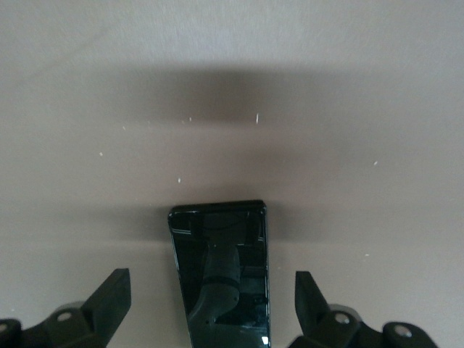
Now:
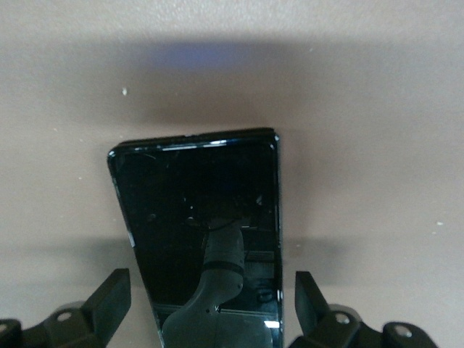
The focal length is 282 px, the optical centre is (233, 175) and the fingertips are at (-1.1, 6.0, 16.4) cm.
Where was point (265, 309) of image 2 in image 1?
[257, 322]
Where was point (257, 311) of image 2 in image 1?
[249, 323]
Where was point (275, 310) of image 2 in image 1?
[265, 324]
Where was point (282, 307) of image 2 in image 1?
[269, 322]
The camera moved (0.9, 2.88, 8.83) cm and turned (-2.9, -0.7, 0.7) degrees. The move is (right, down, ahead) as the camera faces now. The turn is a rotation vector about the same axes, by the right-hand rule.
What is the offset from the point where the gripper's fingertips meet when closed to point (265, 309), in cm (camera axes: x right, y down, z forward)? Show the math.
In image 1: (257, 322)
Lens distortion: small
Corrected for the turn = (257, 322) rotated by (2.9, 0.7, -0.7) degrees = (262, 304)
Parallax in y = 304 - 309 = -5 px, too small to triangulate
Depth ≈ 14.5 cm
Right of the camera = (x - centre x) · depth / focal length = (265 - 233) · 14.5 / 282 = 1.6 cm
Down from the camera = (y - centre y) · depth / focal length = (309 - 175) · 14.5 / 282 = 6.9 cm
Offset = (right, down, depth) - fingertips = (1.6, 6.9, 14.5) - (-1.1, 6.0, 16.4) = (2.7, 0.9, -1.9) cm
Between the fingers? maybe
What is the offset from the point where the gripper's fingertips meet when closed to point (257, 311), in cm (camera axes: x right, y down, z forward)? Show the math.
In image 1: (249, 323)
Lens distortion: small
Corrected for the turn = (249, 323) rotated by (2.9, 0.7, -0.7) degrees = (254, 305)
Parallax in y = 305 - 311 = -6 px, too small to triangulate
Depth ≈ 14.5 cm
Right of the camera = (x - centre x) · depth / focal length = (257 - 233) · 14.5 / 282 = 1.2 cm
Down from the camera = (y - centre y) · depth / focal length = (311 - 175) · 14.5 / 282 = 7.0 cm
Offset = (right, down, depth) - fingertips = (1.2, 7.0, 14.5) - (-1.1, 6.0, 16.4) = (2.3, 1.0, -1.9) cm
Between the fingers? maybe
